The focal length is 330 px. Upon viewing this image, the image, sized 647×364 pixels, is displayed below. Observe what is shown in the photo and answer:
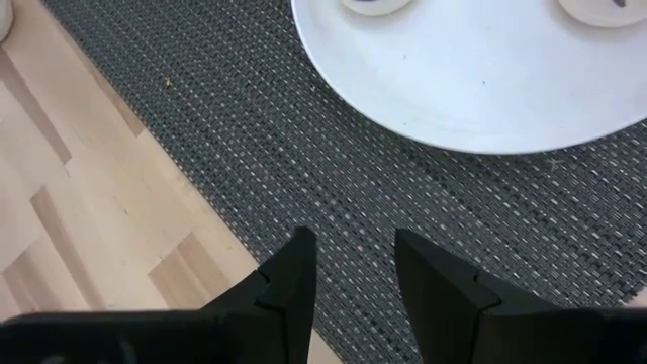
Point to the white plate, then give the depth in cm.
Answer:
[475,81], 16.1 cm

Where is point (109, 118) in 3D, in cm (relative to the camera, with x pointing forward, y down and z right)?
(21.7, -4.5, -14.3)

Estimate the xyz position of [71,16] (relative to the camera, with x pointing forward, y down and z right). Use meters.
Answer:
(0.239, -0.125, -0.185)

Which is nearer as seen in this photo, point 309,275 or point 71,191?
point 309,275

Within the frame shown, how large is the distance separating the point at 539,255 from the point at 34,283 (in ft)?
0.963

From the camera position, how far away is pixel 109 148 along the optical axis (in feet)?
0.700

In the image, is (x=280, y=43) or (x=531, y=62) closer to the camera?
(x=531, y=62)

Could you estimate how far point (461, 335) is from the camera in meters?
0.065

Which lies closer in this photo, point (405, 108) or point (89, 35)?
point (405, 108)

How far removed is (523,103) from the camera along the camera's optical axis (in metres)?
0.155

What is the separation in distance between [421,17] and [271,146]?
0.344 ft

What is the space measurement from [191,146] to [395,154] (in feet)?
0.396

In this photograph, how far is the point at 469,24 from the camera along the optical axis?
6.53 inches

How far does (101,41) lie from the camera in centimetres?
22.8

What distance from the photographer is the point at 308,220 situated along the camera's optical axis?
0.175 metres

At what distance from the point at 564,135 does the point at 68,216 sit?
28.1cm

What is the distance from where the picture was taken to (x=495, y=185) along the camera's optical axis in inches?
6.17

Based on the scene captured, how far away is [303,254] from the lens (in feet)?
0.277
